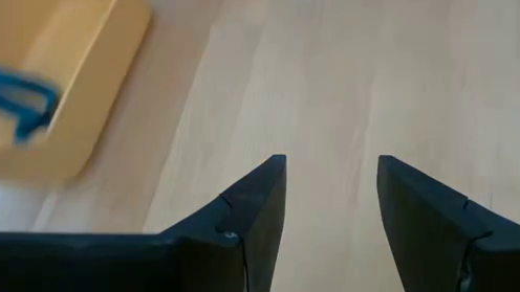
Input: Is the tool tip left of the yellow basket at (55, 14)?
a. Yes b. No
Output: b
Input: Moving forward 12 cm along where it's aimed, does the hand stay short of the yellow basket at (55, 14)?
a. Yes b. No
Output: a
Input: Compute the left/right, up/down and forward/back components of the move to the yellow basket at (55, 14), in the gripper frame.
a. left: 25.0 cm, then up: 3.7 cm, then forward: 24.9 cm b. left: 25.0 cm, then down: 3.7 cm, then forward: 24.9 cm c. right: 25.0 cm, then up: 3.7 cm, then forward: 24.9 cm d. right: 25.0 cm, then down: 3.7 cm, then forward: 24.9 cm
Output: a
